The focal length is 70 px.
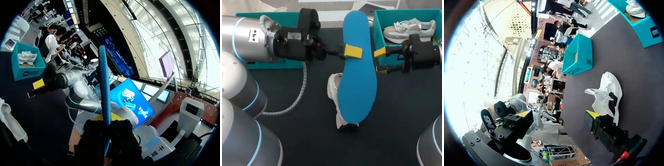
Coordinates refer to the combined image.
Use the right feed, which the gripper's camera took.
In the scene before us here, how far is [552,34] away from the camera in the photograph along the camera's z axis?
5.12 metres

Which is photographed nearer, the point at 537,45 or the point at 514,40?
the point at 514,40

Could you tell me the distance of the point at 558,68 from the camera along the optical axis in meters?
2.47

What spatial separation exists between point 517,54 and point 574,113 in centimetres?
657.0

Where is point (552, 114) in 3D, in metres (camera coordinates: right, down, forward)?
(-0.268, 1.257, 2.950)

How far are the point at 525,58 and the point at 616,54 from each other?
7004 mm

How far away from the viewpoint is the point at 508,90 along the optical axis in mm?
5288

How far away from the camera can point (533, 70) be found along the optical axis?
6212mm

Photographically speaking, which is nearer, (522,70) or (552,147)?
(552,147)

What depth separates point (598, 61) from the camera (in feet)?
1.43

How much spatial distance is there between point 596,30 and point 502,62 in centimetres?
621.5

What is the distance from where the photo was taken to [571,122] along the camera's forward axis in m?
0.65

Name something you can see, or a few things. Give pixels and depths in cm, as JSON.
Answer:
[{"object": "shoe", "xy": [608, 94], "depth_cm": 24.1}]

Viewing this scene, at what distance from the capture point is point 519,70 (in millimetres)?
6026

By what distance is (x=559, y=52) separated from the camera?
432.1cm

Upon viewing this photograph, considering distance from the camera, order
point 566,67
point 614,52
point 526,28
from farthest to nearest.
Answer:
1. point 526,28
2. point 566,67
3. point 614,52

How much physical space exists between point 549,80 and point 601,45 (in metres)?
2.58

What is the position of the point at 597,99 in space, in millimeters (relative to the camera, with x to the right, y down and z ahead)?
(131, 48, 217)
